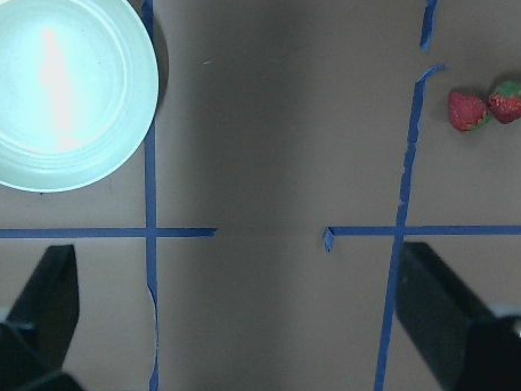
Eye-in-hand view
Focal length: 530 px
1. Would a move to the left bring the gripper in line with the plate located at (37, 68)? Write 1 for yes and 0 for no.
1
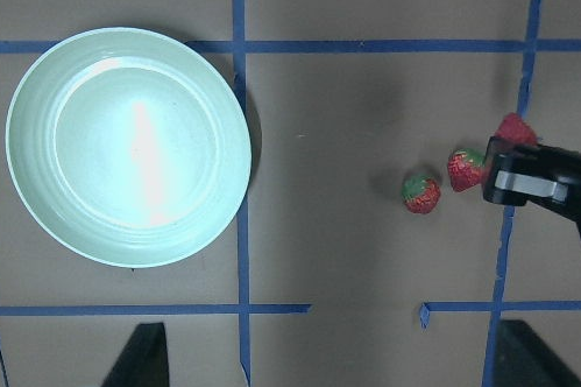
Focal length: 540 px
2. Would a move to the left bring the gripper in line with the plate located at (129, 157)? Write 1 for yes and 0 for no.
1
